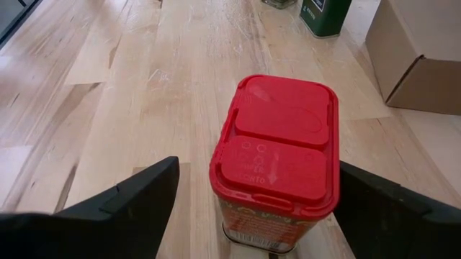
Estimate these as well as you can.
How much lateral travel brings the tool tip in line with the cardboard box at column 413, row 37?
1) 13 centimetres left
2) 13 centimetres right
2
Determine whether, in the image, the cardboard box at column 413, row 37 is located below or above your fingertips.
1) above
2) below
1
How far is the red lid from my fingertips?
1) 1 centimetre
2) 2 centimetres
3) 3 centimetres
3
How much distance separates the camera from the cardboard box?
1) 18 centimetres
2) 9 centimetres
1
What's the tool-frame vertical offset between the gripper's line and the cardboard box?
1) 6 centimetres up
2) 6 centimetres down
1
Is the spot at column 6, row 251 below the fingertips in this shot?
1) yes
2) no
1
